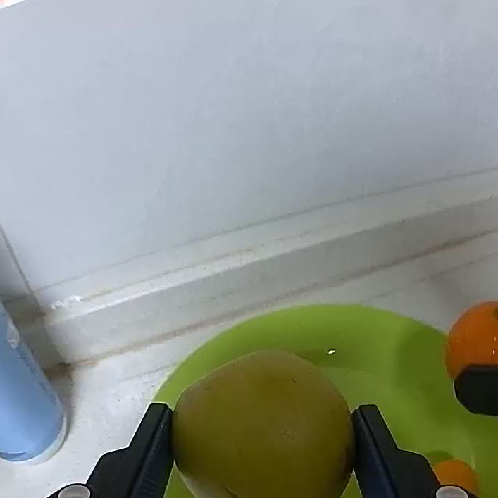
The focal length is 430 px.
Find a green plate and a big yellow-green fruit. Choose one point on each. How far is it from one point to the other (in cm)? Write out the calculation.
Green plate: pixel (382, 358), depth ≈ 27.0 cm
Big yellow-green fruit: pixel (265, 430), depth ≈ 9.6 cm
Offset across the image ≈ 7.7 cm
Depth offset = 27.0 - 9.6 = 17.4 cm
Total distance = √(offset across the image² + depth offset²) = √(7.7² + 17.4²) = 19.0 cm
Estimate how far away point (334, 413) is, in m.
0.104
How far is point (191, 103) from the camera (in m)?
0.230
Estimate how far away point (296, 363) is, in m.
0.111
